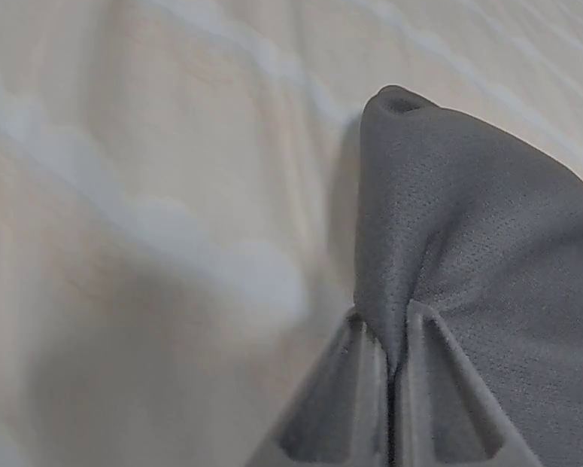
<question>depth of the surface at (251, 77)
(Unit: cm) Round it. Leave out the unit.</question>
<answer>14</answer>
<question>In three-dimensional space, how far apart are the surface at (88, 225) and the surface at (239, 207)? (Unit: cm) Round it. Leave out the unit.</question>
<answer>4</answer>
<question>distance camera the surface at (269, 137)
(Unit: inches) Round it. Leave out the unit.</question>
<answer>5</answer>
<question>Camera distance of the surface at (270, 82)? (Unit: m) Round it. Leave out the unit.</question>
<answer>0.14</answer>
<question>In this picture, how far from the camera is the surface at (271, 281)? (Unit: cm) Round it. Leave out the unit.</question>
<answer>12</answer>
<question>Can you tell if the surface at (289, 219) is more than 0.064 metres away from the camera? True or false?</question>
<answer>true</answer>
